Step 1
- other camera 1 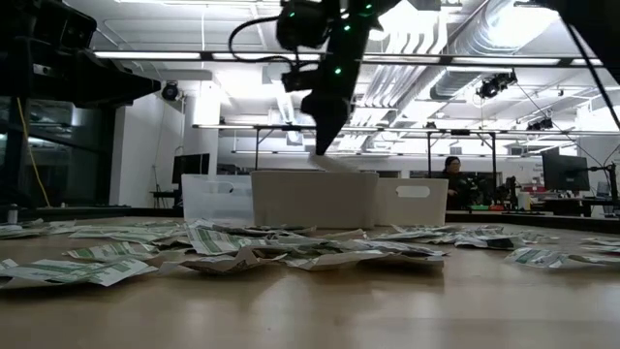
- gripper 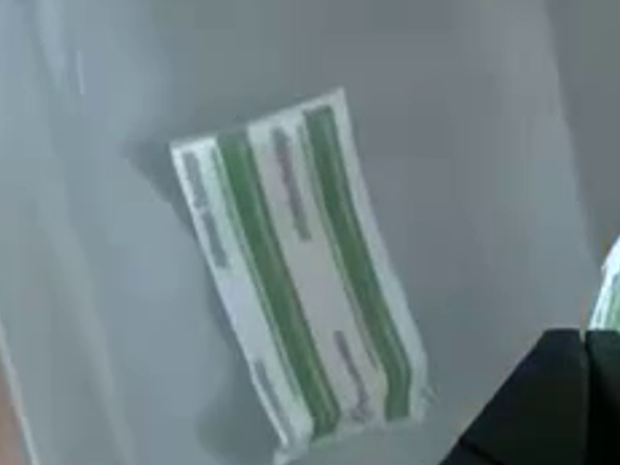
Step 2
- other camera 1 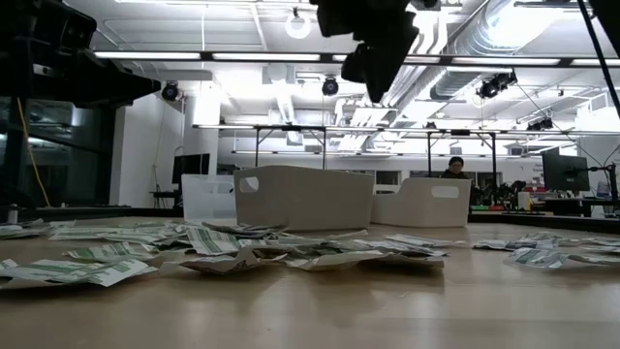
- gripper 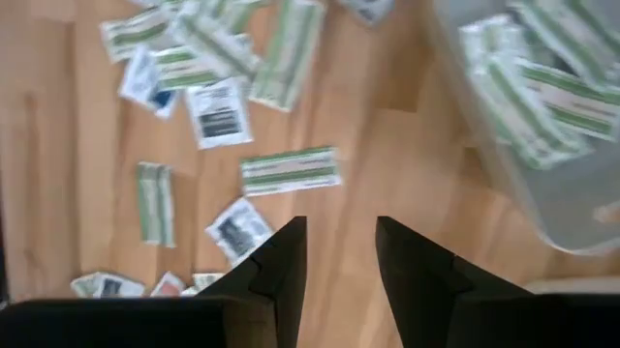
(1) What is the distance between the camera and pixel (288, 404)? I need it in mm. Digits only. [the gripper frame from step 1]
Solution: 212
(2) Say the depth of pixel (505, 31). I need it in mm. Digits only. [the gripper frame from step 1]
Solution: 218
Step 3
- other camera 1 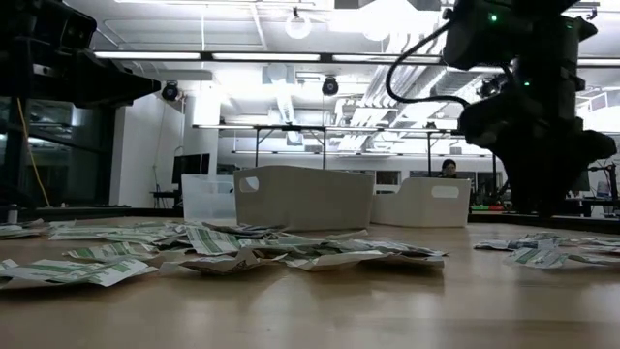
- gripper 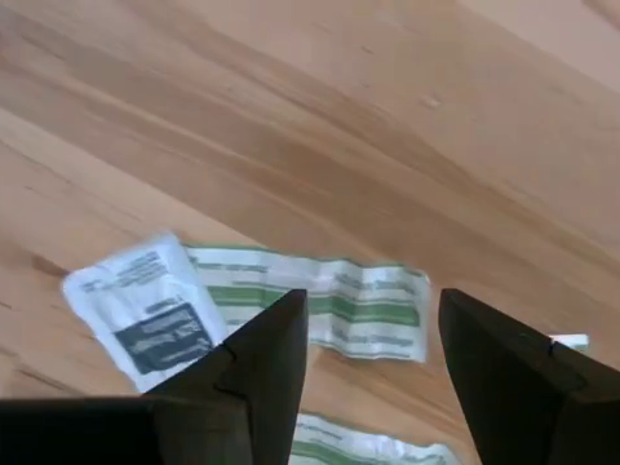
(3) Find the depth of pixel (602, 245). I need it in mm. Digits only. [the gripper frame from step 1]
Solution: 220
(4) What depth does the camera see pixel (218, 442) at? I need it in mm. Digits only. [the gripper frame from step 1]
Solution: 210
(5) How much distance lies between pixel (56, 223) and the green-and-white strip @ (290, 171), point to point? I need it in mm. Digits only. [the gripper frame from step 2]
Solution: 263
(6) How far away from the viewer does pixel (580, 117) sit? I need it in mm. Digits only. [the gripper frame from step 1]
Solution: 215
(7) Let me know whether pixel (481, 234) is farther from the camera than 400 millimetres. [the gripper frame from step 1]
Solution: No.
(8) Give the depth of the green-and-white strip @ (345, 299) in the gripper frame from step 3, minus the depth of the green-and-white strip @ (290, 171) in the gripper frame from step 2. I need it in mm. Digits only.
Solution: -139
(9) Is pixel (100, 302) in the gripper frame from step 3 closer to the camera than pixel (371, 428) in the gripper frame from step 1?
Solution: Yes.
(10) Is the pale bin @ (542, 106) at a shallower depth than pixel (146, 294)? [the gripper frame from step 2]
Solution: Yes.
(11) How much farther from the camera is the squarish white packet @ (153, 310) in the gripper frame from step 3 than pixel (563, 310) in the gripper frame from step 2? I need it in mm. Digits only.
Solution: 117
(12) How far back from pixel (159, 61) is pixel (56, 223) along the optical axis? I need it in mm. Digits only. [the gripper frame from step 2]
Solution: 59
